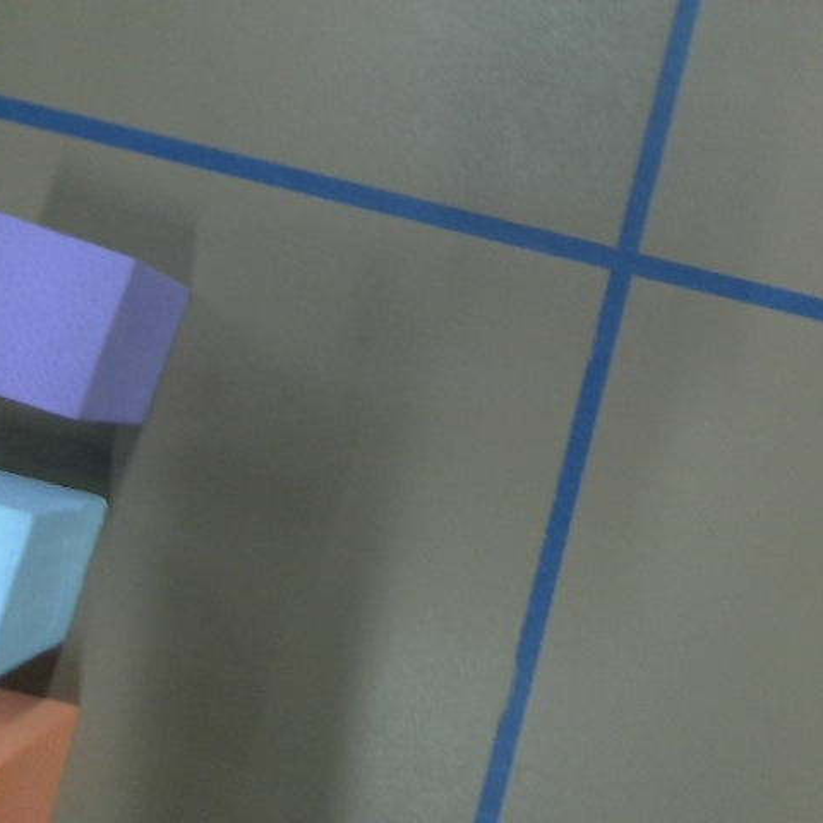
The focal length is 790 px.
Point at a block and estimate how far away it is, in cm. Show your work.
Pixel: (62, 324)
Edge pixels: (26, 403), (81, 241)
Apparent size = √((81 - 26)² + (403 - 241)²) = 171 px
Physical size ≈ 6.0 cm
Depth = focal length · physical size / apparent size = 790 · 6.0 / 171 = 27.7 cm
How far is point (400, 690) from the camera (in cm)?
34.1
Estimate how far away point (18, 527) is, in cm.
27.3
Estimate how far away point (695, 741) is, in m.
0.35
